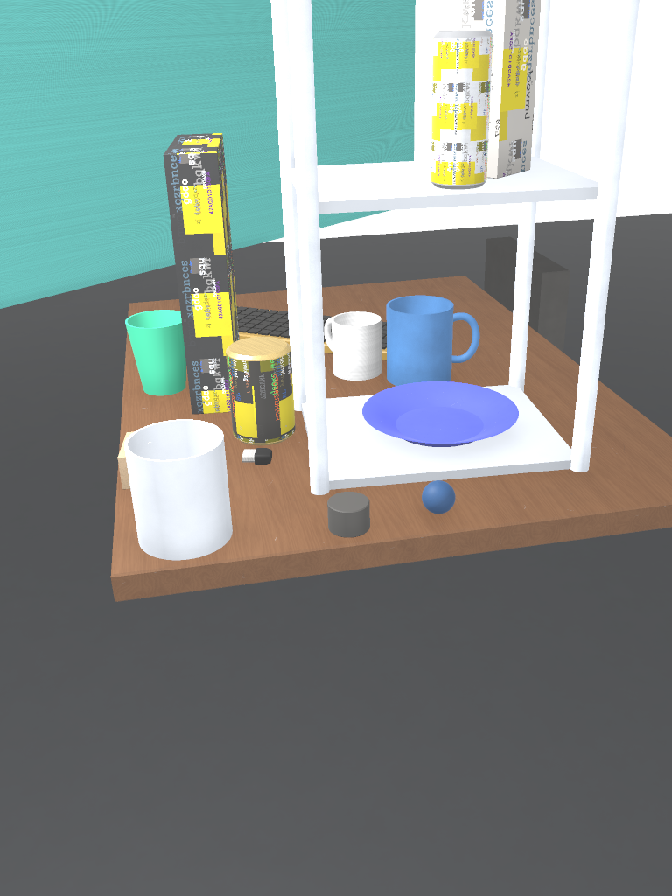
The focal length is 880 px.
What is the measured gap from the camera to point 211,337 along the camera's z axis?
1061mm

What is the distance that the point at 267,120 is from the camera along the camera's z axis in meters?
5.206

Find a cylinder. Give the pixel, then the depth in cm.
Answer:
(348, 514), 81.7 cm

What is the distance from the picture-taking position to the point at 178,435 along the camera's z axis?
843 millimetres

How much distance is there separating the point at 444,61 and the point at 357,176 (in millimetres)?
164

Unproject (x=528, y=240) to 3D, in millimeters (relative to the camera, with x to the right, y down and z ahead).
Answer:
(230, -247, 1044)

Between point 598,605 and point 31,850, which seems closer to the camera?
point 31,850

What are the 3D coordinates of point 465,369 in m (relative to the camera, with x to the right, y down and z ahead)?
(0.179, -0.109, 1.216)

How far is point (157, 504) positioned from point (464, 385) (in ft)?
1.495

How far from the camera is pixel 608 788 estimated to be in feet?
5.040

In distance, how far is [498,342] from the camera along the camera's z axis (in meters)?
1.313

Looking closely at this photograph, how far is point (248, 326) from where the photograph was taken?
1.362 meters

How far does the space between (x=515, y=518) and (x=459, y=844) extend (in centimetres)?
82.9

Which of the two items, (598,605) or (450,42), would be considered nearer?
(450,42)

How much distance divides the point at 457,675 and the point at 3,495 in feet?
4.859

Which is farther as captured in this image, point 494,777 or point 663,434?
point 494,777

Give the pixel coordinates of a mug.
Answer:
(423,339)

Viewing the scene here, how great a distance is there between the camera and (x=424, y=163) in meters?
0.979

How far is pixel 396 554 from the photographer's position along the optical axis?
2.734ft
